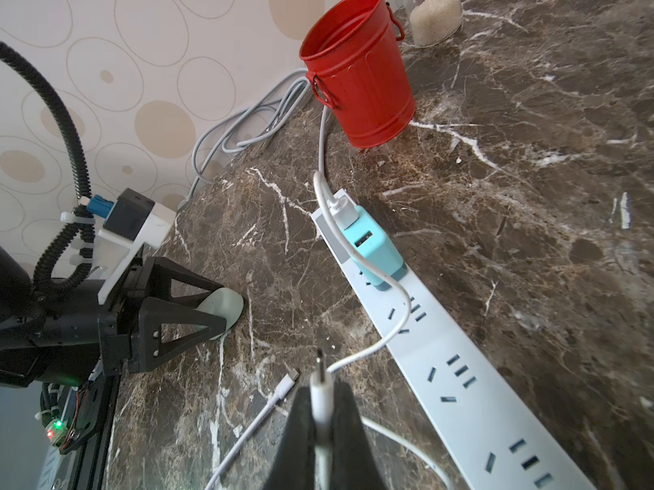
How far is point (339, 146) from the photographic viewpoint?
0.373 meters

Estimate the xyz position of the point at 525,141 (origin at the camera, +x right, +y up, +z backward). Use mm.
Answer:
(168, 83, -235)

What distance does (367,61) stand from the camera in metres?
0.265

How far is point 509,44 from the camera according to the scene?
30.2cm

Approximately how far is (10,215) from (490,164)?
81.1 cm

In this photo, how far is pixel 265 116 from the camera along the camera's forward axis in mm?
577

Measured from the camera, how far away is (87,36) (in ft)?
1.390

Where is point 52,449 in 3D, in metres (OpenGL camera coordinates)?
(-0.365, -0.254, -0.361)

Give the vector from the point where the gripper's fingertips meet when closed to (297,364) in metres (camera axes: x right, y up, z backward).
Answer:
(-0.025, -0.048, -0.147)

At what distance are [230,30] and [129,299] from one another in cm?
46.5

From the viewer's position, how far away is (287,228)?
344 mm

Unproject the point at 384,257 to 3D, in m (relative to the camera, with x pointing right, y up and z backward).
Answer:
(0.036, -0.007, -0.174)

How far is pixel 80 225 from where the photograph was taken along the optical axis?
20.9cm

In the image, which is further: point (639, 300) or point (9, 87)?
point (9, 87)

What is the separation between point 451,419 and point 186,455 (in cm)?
24.7

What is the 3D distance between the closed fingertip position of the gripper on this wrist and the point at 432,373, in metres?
0.090

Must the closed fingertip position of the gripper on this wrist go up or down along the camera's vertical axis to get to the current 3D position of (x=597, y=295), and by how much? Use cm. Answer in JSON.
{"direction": "up", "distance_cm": 2.3}

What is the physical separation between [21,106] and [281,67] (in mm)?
440

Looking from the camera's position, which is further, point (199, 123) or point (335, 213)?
point (199, 123)

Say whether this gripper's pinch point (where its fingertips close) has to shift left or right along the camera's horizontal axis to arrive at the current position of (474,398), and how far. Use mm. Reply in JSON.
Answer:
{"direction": "right", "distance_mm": 77}

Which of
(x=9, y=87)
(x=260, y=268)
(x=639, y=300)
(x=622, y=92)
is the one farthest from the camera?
(x=9, y=87)

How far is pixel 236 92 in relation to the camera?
540 mm

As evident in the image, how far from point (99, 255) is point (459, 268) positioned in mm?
289

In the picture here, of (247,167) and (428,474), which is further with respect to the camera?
(247,167)

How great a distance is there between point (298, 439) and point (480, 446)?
113 millimetres

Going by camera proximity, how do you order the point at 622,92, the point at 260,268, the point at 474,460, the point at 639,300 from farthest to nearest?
the point at 260,268 → the point at 622,92 → the point at 639,300 → the point at 474,460

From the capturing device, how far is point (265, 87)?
553 millimetres
